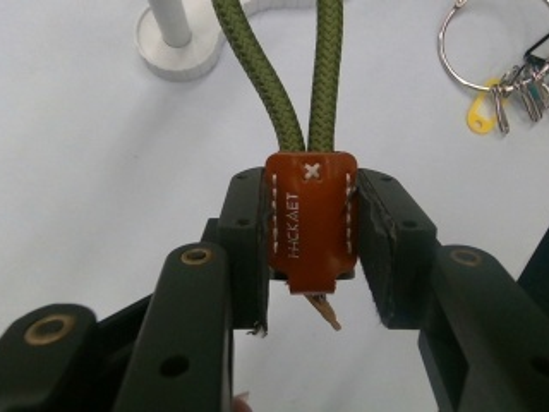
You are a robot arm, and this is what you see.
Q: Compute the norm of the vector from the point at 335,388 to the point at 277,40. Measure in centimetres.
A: 25.5 centimetres
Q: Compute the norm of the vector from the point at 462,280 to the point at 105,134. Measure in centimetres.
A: 25.8 centimetres
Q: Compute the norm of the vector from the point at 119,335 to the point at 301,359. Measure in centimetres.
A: 20.6 centimetres
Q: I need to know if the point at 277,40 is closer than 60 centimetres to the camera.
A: yep
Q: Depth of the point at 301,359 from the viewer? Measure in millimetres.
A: 252 millimetres
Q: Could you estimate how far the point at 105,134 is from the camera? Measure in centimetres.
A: 26.4 centimetres
